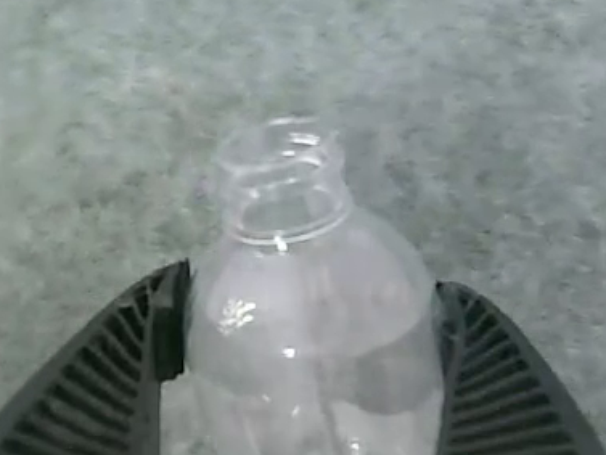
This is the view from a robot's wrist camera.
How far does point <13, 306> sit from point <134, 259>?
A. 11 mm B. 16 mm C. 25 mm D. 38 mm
D
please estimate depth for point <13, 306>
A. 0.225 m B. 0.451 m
A
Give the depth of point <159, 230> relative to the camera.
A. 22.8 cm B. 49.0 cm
A
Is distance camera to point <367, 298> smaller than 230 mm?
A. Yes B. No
A
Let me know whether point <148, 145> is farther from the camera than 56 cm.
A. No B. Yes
A
